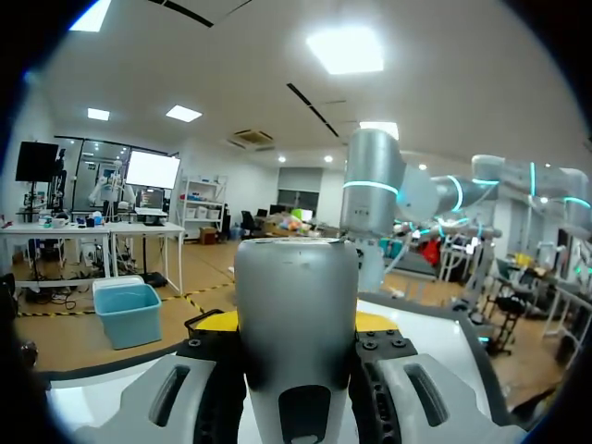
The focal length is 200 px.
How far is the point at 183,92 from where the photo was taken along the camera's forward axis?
2017 mm

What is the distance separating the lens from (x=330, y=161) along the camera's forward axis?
480.3 cm

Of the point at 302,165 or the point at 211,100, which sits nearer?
the point at 211,100

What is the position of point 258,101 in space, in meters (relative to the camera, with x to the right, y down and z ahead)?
(-0.627, -1.900, 2.428)

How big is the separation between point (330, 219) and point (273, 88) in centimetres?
367.6

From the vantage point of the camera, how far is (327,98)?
2.19 m

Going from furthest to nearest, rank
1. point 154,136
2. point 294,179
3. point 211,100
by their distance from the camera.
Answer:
point 294,179 → point 154,136 → point 211,100

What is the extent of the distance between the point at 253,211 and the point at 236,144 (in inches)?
83.92

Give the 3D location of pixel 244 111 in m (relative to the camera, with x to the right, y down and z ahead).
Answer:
(-0.937, -1.966, 2.767)

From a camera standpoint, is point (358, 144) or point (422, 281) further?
point (422, 281)

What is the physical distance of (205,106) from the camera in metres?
2.52

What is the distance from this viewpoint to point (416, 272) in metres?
1.28

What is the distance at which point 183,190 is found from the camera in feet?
13.27

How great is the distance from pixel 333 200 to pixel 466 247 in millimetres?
3679

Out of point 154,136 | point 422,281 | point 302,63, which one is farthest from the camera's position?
point 154,136

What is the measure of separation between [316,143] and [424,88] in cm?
276.5

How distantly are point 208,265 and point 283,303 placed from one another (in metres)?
3.27

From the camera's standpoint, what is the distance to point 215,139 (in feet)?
13.59

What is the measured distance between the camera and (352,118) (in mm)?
2644

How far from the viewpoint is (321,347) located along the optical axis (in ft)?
0.21

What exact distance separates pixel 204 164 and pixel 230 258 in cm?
261.4

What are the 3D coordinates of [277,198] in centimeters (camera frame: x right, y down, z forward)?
(-69.1, -92.4, 592.1)

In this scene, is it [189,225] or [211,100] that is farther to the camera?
[189,225]
